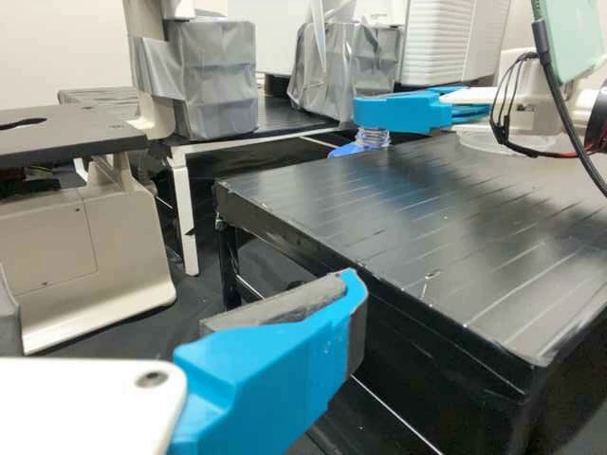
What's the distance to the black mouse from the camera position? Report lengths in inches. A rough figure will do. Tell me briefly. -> I can't find the black mouse in this picture.
The spot at pixel column 436, row 188 closer than 5.6in to the lens? Reply YES or NO. -> NO
Find the bottle and give the pixel. -> column 372, row 139
